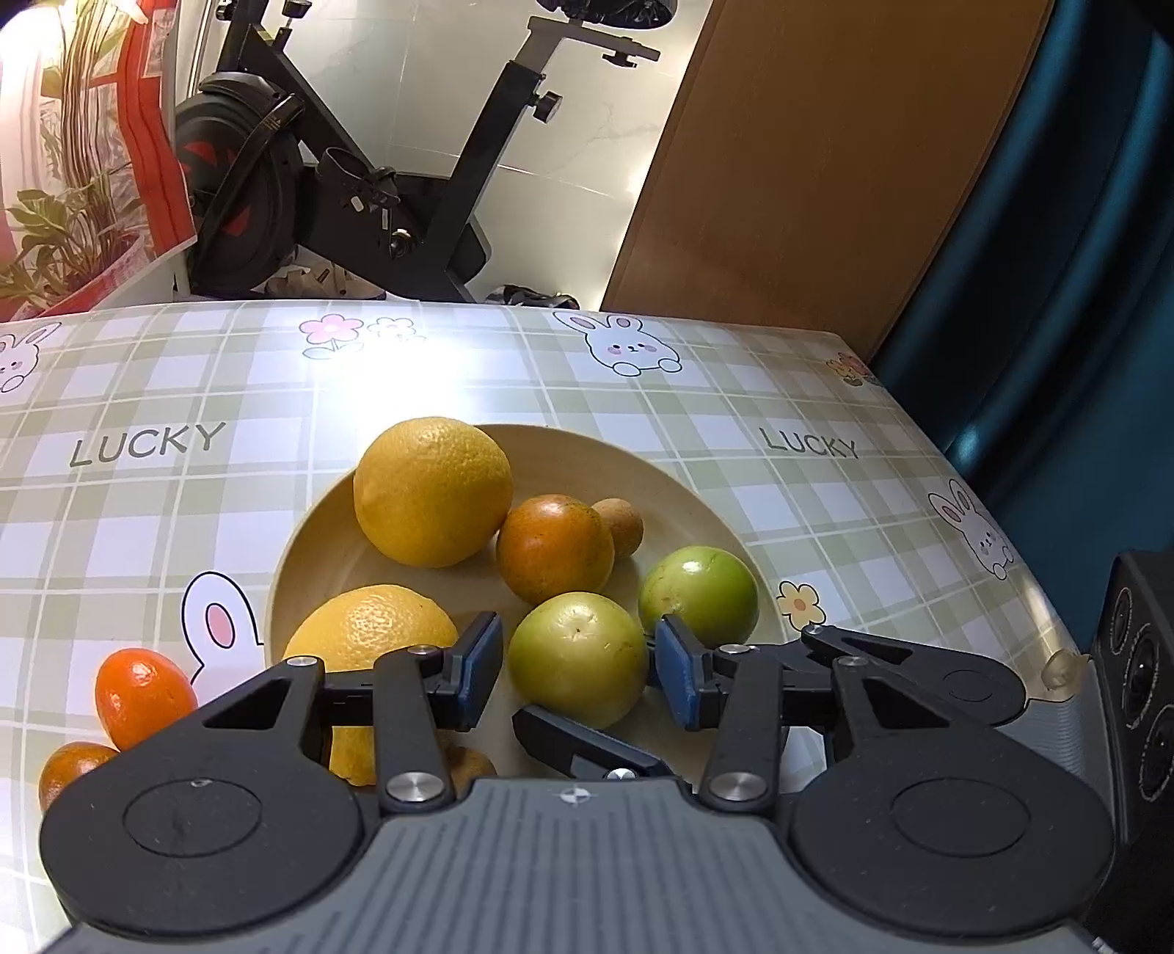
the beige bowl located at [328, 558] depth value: 7.2 inches
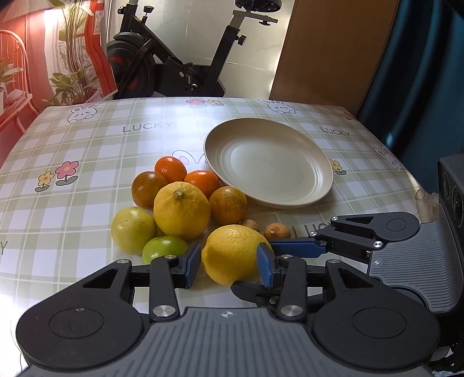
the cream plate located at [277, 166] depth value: 12.4 inches
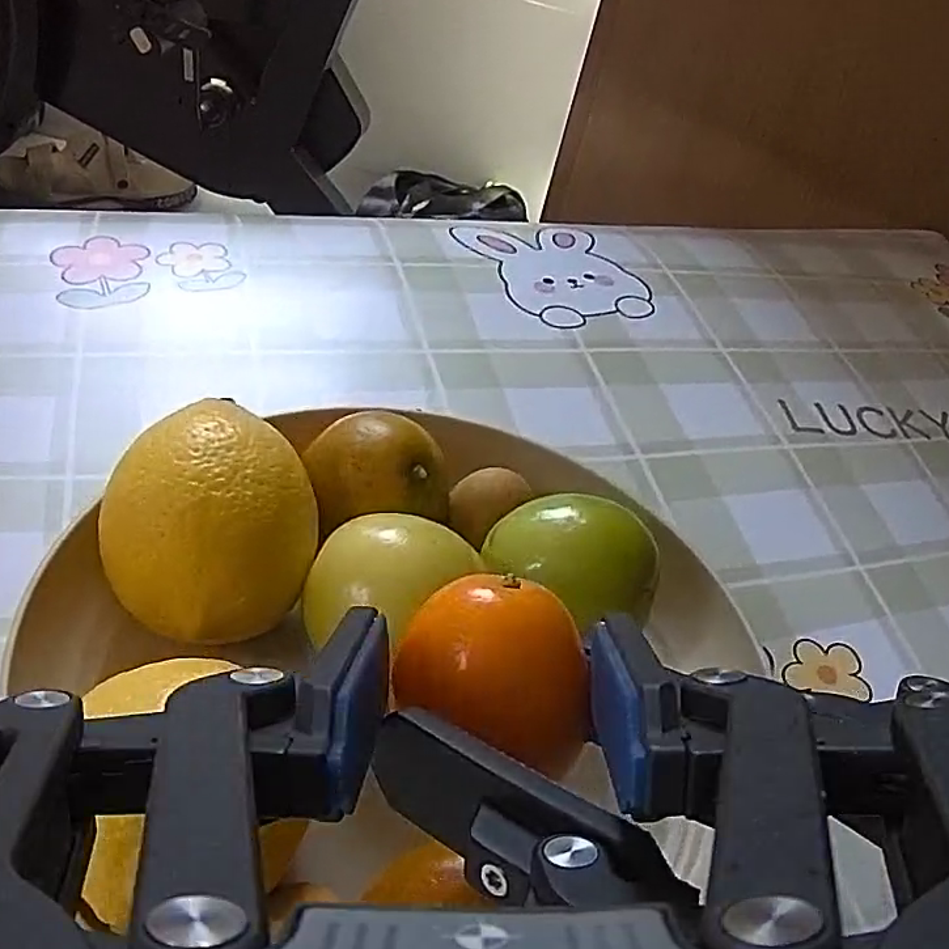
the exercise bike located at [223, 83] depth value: 37.8 inches
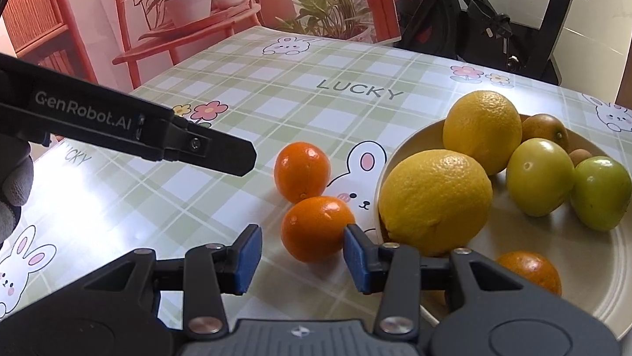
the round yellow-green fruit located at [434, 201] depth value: 5.3 inches
